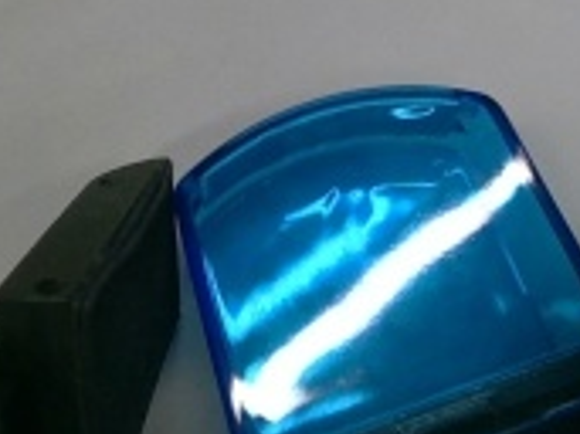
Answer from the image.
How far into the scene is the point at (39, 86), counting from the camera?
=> 12.1 cm
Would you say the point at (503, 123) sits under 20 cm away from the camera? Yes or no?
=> yes
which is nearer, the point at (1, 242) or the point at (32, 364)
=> the point at (32, 364)
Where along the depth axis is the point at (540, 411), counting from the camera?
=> 7.6 cm
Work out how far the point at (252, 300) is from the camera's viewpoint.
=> 8.1 cm
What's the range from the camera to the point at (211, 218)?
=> 8.4 cm
